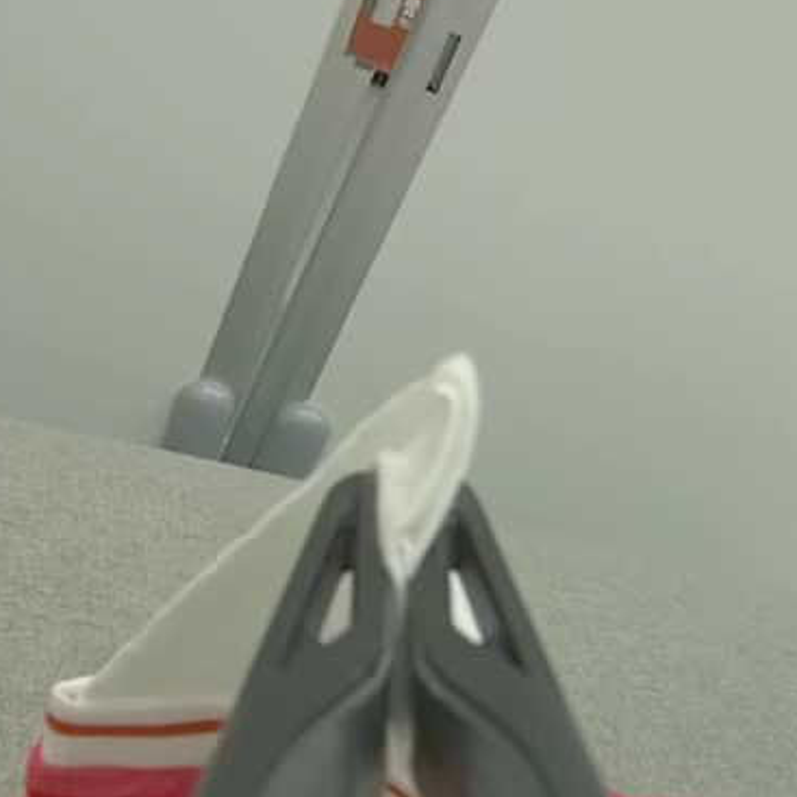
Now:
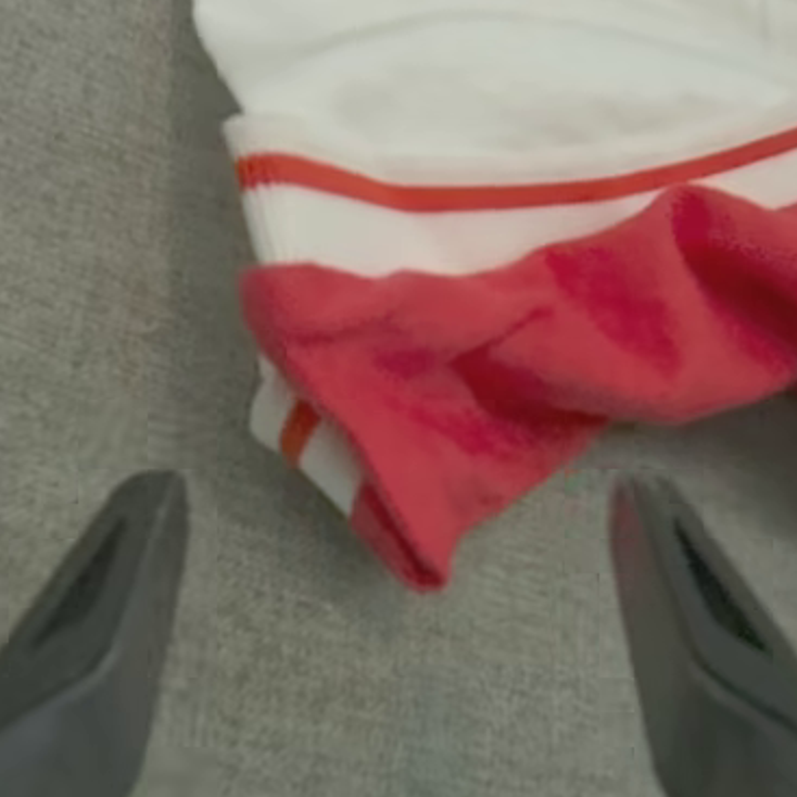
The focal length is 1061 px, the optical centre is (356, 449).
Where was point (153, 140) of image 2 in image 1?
out of view
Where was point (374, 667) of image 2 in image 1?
out of view
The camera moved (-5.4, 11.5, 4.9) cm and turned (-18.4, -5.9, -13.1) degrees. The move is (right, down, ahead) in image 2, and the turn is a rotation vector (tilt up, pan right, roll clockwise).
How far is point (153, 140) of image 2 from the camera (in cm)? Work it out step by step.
In image 1: out of view, so can't triangulate
Depth ~ 15.4 cm
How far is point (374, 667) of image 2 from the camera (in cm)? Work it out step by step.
In image 1: out of view, so can't triangulate
Depth ~ 13.4 cm
